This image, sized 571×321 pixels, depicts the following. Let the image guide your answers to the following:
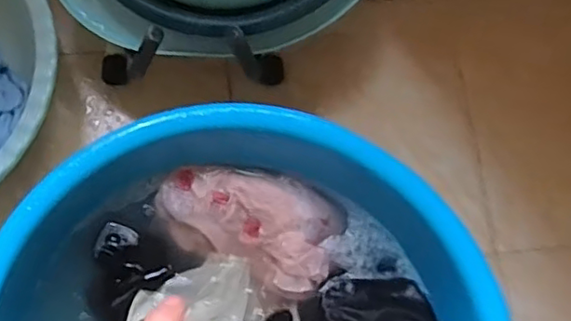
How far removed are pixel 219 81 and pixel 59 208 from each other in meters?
0.275

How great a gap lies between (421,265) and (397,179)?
0.103m

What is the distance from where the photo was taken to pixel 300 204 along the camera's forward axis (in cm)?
67.6

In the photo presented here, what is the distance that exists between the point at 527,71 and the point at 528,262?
0.255m

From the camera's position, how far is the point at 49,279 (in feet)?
2.033

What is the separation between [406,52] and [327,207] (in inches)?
10.54

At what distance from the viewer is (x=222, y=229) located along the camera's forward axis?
66.7cm

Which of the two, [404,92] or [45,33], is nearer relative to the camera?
[45,33]

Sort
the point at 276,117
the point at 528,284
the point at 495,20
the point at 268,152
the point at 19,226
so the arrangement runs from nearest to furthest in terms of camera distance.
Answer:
the point at 19,226 < the point at 276,117 < the point at 268,152 < the point at 528,284 < the point at 495,20

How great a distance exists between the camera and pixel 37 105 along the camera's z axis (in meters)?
0.629

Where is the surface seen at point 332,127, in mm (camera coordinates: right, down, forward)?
(43, -32, 621)

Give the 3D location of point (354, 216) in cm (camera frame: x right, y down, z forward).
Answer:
(7.1, 5.9, 68.7)

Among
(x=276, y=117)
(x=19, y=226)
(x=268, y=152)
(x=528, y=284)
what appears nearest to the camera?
(x=19, y=226)

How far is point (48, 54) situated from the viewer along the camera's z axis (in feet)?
2.086

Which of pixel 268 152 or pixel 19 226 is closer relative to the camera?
pixel 19 226

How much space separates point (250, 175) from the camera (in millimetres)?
672

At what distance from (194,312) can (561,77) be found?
1.862 ft

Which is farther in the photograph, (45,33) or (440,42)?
(440,42)

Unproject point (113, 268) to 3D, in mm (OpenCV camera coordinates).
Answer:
(-180, 113, 642)

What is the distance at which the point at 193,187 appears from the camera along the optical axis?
66.2 cm

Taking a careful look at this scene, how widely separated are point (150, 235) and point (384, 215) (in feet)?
0.814

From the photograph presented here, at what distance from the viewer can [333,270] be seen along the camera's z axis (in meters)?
0.672

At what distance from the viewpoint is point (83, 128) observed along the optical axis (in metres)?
0.768
